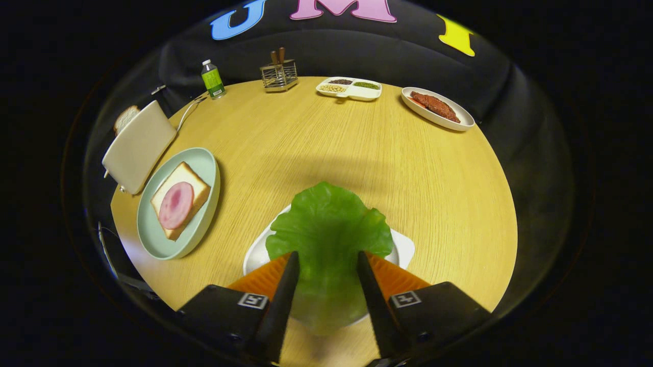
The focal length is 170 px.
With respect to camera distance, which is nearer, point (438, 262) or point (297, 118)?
point (438, 262)

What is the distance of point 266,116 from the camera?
301mm

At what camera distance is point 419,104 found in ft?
0.99

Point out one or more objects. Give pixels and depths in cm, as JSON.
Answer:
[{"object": "lettuce leaf", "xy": [329, 229], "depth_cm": 15.0}]

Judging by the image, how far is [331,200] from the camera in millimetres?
162

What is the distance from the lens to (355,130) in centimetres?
26.7

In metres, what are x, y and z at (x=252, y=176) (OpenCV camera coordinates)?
(-0.108, -0.022, 0.212)

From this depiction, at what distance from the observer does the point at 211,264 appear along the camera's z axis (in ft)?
0.47

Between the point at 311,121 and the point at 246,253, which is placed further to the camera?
the point at 311,121

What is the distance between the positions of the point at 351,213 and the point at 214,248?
17.0cm

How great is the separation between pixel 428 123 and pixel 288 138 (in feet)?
0.97

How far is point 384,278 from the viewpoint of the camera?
9.5cm

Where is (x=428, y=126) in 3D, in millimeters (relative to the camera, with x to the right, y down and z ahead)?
(206, -156, 287)

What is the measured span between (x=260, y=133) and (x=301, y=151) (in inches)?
4.08

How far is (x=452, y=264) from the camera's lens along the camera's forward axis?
13.8 centimetres

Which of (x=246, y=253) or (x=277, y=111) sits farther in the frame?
(x=277, y=111)

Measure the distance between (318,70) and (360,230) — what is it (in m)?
0.64

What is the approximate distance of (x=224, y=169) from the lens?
0.727ft
